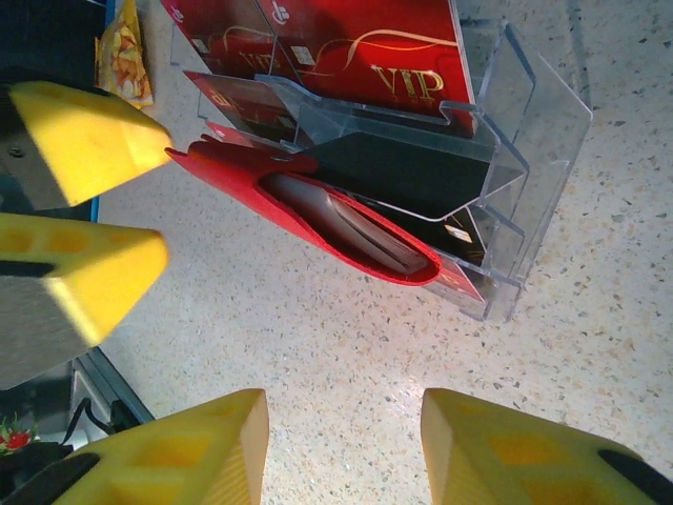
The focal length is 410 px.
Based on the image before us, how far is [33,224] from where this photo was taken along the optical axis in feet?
0.409

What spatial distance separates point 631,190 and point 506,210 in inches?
2.34

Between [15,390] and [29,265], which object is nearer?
[29,265]

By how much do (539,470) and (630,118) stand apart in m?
0.165

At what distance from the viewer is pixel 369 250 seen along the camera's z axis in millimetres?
134

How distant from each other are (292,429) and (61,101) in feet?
0.838

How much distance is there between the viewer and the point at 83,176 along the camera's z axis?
0.625 feet

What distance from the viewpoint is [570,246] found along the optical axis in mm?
182

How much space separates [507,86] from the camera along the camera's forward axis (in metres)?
0.121

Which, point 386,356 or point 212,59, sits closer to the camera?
point 212,59

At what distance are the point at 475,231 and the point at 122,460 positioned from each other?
0.128 m

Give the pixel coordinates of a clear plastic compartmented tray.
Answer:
(536,137)

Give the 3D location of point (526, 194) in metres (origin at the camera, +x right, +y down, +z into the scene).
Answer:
(0.074, -0.025, 0.162)

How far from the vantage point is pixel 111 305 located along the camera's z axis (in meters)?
0.129

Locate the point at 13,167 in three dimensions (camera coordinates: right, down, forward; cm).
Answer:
(-14.0, -3.8, 17.6)

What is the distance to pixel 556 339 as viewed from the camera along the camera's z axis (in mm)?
186

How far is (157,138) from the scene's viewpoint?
0.190 m

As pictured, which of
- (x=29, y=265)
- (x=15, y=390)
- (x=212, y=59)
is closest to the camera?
(x=29, y=265)
